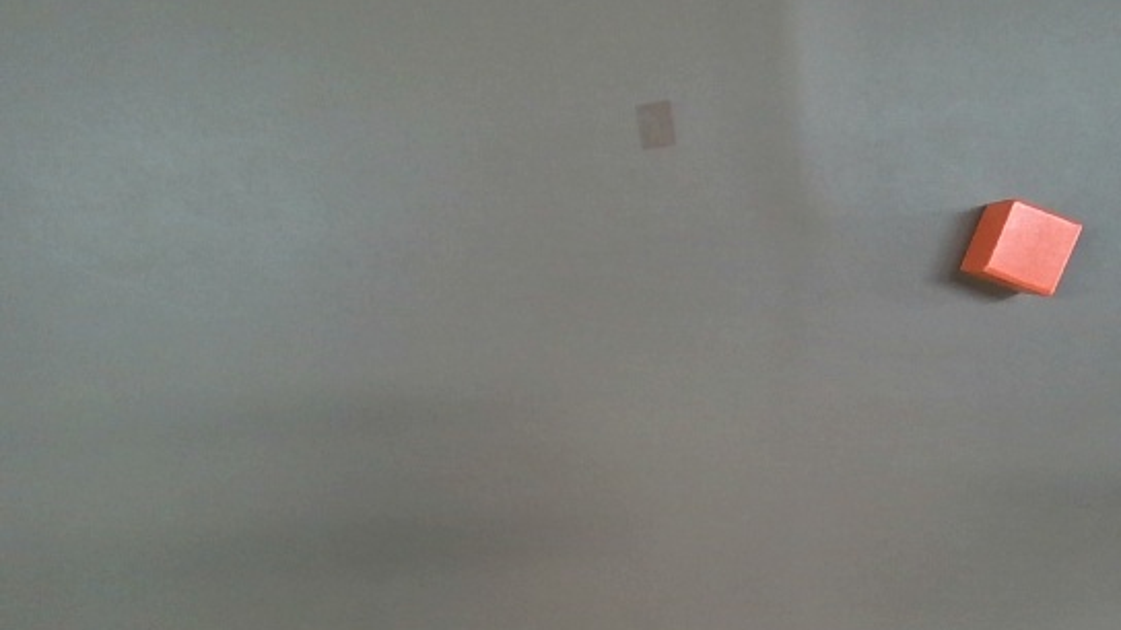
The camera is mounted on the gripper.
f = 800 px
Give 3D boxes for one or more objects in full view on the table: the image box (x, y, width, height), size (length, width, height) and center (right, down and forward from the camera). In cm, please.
red cube: [960, 200, 122, 96]; [5.4, 5.3, 4.2]; [30.3, -4.6, 50.9] cm

